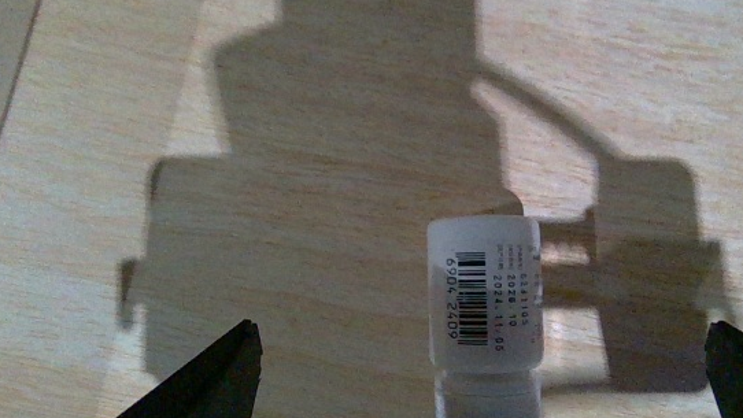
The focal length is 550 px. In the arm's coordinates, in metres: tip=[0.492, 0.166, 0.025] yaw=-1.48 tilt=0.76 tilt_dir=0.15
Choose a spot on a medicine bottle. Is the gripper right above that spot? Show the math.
Medicine bottle: pixel (487, 332)
Going straight down, the gripper lands at: (473, 344)
Error right in the picture ≈ 0.003 m
Error up in the picture ≈ 0.003 m
Picture right, in the arm's axes = (cos(yaw), sin(yaw)) = (cos(-1.48), sin(-1.48)) = (0.091, -0.996)
Picture up, in the arm's axes = (-sin(yaw), cos(yaw)) = (0.996, 0.091)
Move = error right × picture right + error up × picture up = 0.003 × (0.091, -0.996) + 0.003 × (0.996, 0.091) = (0.003, -0.003) m
New position = tip + move = (0.492, 0.166) + (0.003, -0.003) = (0.495, 0.163) m
Length of the move = √(0.003² + (-0.003)²) = 0.004 m
Lined up (within 0.02 m)? 0.004 < 0.02, so yes
